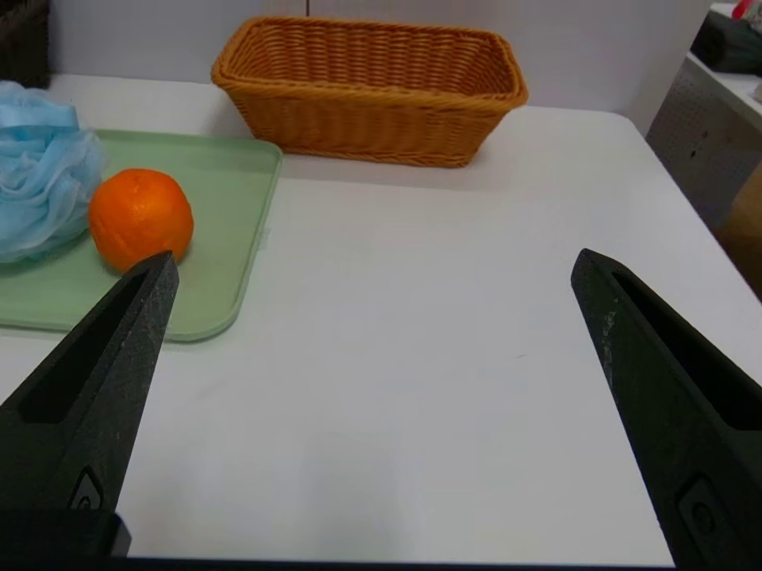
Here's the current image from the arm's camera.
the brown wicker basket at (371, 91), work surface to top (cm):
8.8
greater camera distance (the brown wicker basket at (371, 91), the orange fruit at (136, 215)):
brown wicker basket
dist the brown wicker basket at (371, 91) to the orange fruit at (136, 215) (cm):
23.3
